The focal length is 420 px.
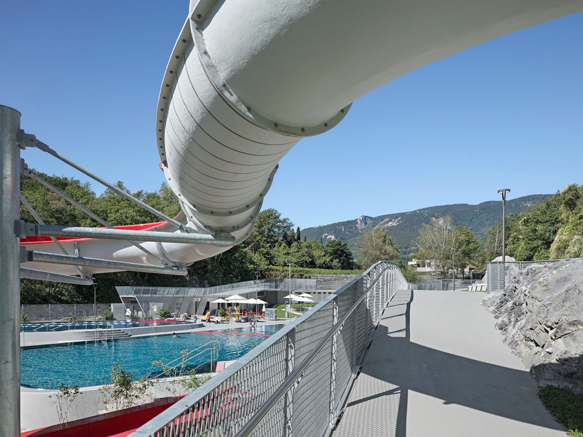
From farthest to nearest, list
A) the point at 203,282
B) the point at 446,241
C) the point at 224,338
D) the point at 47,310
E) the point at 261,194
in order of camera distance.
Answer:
the point at 446,241 → the point at 203,282 → the point at 47,310 → the point at 224,338 → the point at 261,194

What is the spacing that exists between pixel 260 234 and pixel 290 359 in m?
66.9

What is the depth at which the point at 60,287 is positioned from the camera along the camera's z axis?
37.4m

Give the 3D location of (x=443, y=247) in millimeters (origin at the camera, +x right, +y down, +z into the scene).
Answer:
(21419, 4110, 59781)

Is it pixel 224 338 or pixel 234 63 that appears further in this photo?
pixel 224 338

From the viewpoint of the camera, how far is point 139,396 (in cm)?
1043

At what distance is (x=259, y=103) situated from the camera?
2490 mm

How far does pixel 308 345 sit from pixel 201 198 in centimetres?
188

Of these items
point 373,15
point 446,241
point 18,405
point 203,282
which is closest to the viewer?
point 373,15

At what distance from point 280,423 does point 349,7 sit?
2.29 m

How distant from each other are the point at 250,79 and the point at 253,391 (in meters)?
1.64

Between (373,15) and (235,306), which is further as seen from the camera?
(235,306)

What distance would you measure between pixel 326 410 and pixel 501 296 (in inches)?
326

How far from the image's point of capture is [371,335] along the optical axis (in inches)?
298

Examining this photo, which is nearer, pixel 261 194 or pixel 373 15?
pixel 373 15

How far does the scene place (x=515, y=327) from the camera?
7.60 meters

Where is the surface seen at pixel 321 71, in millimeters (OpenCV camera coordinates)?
(153, -756, 2188)

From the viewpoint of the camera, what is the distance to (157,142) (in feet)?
13.2

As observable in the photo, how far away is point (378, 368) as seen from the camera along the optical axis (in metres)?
5.77

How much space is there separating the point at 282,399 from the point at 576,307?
5.17 metres

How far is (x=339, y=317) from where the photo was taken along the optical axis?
437cm

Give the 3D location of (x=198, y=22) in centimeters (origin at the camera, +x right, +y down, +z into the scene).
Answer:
(-55, -116, 253)

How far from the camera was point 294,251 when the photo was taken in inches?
2699
